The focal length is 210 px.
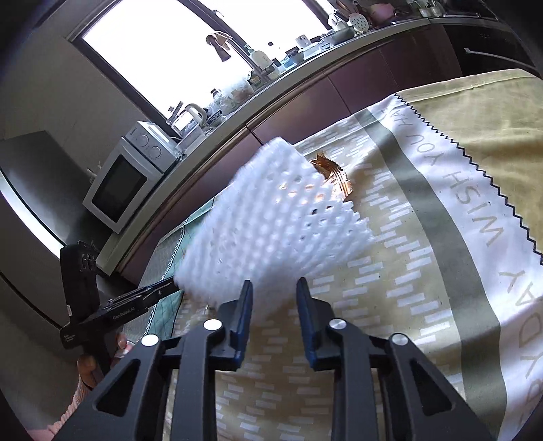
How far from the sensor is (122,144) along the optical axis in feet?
1.997

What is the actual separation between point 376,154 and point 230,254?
16.4cm

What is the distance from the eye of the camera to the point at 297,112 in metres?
0.606

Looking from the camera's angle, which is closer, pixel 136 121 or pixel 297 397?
pixel 297 397

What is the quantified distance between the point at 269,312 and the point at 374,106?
11.65 inches

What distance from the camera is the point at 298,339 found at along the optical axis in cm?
12.7

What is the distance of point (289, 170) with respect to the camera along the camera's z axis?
4.75 inches

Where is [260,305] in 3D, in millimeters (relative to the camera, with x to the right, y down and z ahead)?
(-9, 50, 143)

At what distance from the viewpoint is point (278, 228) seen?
121mm

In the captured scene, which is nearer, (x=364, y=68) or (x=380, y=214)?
(x=380, y=214)

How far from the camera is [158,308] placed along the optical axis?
28.8 centimetres

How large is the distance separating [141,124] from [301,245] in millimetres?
876

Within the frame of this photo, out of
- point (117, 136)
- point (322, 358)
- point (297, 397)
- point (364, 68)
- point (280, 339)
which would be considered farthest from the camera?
point (117, 136)

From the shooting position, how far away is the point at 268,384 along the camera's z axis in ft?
0.379

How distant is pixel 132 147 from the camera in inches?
25.41

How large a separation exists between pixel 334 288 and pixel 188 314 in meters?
0.180

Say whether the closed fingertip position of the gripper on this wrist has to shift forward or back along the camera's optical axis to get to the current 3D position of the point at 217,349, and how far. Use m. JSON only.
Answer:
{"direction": "back", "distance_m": 0.056}

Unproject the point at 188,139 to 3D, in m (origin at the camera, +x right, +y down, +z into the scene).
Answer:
(-0.361, -0.411, 0.773)

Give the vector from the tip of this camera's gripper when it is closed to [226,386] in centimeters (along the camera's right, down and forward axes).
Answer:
(-3.8, 8.5, 0.3)

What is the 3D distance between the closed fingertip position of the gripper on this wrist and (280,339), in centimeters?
3.9

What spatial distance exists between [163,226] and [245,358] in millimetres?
644

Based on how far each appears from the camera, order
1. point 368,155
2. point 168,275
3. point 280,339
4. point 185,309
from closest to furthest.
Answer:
point 280,339, point 368,155, point 185,309, point 168,275

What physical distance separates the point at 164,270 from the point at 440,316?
41.0 centimetres

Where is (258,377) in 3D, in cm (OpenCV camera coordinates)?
(-1.1, 10.2, 12.4)

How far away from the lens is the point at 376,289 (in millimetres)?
115

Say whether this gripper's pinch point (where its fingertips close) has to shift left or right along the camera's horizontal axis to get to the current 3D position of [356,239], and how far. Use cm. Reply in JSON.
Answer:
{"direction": "right", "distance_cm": 5.0}

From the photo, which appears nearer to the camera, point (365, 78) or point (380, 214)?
point (380, 214)
